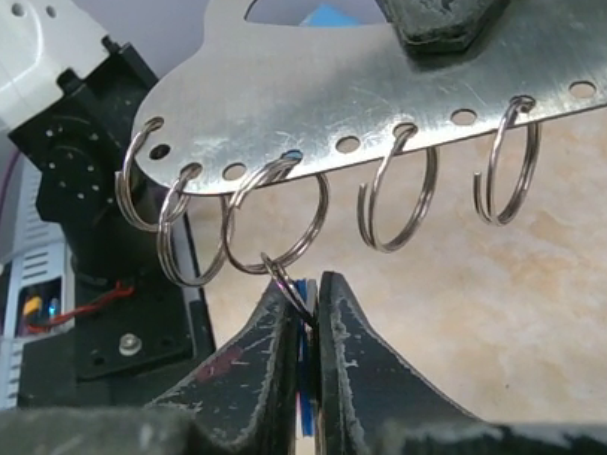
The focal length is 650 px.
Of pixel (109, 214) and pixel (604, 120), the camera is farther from pixel (604, 120).
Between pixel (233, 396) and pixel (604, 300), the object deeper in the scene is pixel (604, 300).
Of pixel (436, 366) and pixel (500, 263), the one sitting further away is pixel (500, 263).
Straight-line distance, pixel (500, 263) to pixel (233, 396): 378 mm.
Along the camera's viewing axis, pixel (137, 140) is 126 mm out.
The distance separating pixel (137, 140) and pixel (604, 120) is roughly 525 mm.
